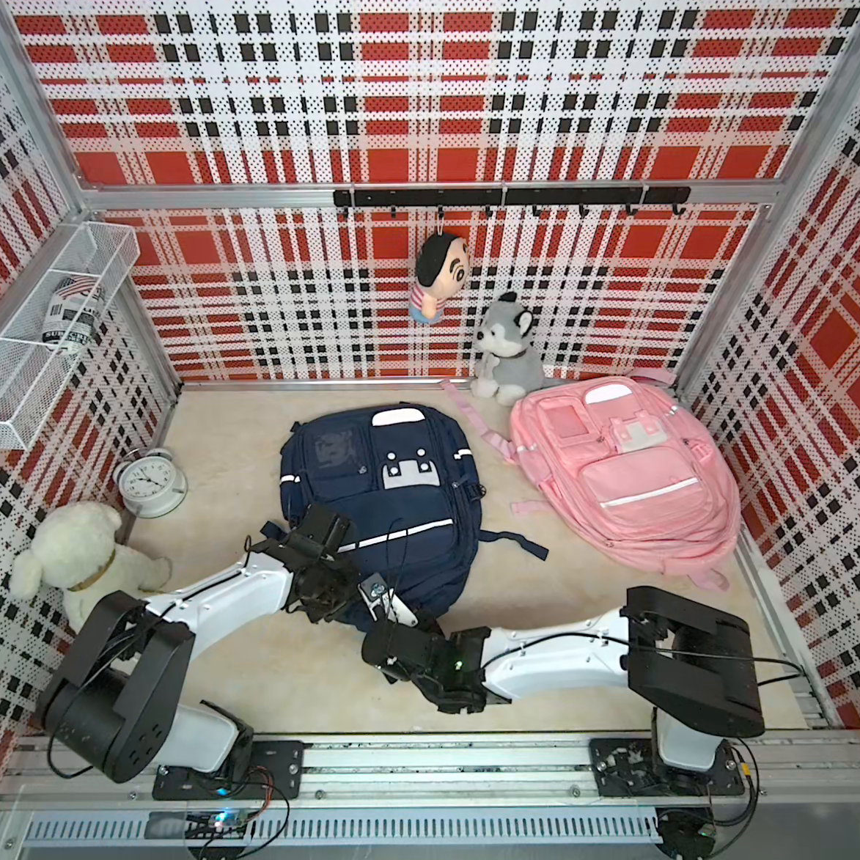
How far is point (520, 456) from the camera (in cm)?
104.9
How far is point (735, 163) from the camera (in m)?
0.894
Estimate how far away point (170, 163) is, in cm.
88.7
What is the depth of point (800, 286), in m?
0.909
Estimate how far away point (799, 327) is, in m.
0.912
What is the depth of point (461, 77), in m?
0.794
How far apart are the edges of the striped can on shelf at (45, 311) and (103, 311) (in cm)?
7.2
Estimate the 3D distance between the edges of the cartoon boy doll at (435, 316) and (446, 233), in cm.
14.8
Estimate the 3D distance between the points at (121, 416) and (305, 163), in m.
0.607
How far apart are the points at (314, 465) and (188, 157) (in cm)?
56.5
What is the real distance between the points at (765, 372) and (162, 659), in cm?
107.6
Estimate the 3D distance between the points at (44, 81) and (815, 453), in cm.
133.0
